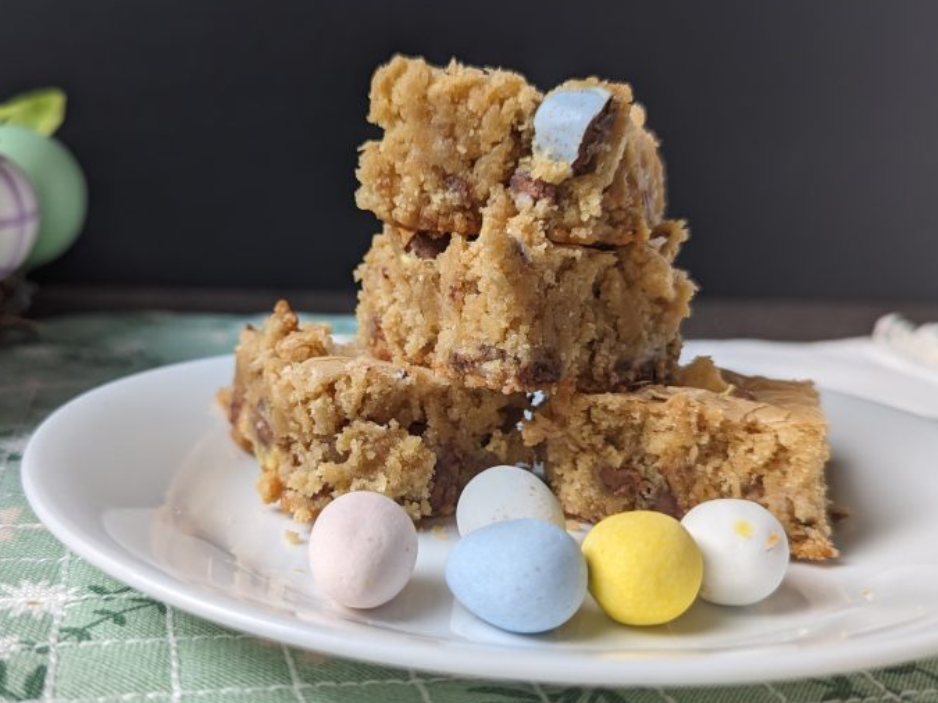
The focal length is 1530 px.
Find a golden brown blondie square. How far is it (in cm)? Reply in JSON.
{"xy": [524, 306], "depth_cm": 28.7}
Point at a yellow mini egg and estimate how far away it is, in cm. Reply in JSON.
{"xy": [642, 567], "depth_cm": 23.7}
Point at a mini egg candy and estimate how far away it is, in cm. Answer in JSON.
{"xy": [519, 575], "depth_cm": 23.3}
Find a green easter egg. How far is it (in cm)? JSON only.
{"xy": [46, 186], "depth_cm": 44.2}
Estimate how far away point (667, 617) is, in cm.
23.9
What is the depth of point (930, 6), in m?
0.569
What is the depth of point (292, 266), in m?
0.573
